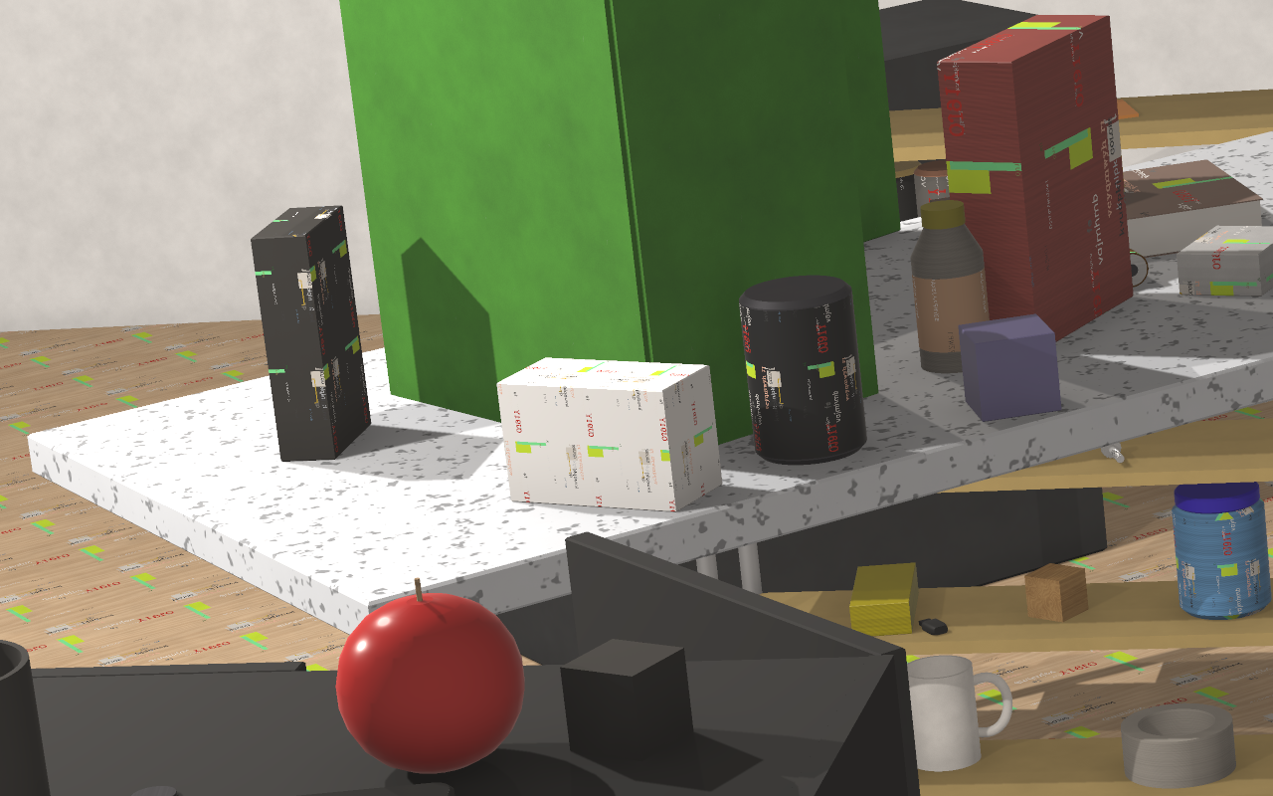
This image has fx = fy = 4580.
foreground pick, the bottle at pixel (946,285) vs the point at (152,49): The bottle at pixel (946,285)
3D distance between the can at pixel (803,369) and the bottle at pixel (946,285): 0.22 m
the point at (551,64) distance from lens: 3.00 m
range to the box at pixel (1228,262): 3.26 m
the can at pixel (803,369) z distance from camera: 2.95 m
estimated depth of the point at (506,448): 2.96 m
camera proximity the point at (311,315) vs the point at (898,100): The point at (311,315)
